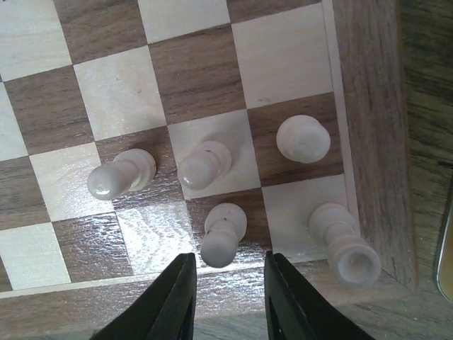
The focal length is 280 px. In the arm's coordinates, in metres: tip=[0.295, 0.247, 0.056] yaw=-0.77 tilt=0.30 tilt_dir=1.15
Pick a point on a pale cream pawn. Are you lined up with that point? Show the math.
Pale cream pawn: at (132, 169)
Going straight down, the gripper lands at: (234, 248)
Error right in the image ≈ -0.033 m
Error up in the image ≈ 0.035 m
Image right, in the arm's axes = (cos(yaw), sin(yaw)) = (cos(-0.77), sin(-0.77)) = (0.718, -0.696)
Image up, in the arm's axes = (-sin(yaw), cos(yaw)) = (0.696, 0.718)
Move = error right × image right + error up × image up = -0.033 × (0.718, -0.696) + 0.035 × (0.696, 0.718) = (0.001, 0.048) m
Target = tip + move = (0.295, 0.247) + (0.001, 0.048) = (0.296, 0.295) m
Distance to move = √(0.001² + 0.048²) = 0.048 m
Lined up (within 0.02 m)? 0.048 ≥ 0.02, so no
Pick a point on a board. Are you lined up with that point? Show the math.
Board: at (109, 77)
Going straight down, the gripper lands at: (234, 248)
Error right in the image ≈ -0.047 m
Error up in the image ≈ 0.067 m
Image right, in the arm's axes = (cos(yaw), sin(yaw)) = (cos(-0.77), sin(-0.77)) = (0.718, -0.696)
Image up, in the arm's axes = (-sin(yaw), cos(yaw)) = (0.696, 0.718)
Move = error right × image right + error up × image up = -0.047 × (0.718, -0.696) + 0.067 × (0.696, 0.718) = (0.013, 0.081) m
Target = tip + move = (0.295, 0.247) + (0.013, 0.081) = (0.308, 0.328) m
Distance to move = √(0.013² + 0.081²) = 0.082 m
Lined up (within 0.02 m)? 0.082 ≥ 0.02, so no
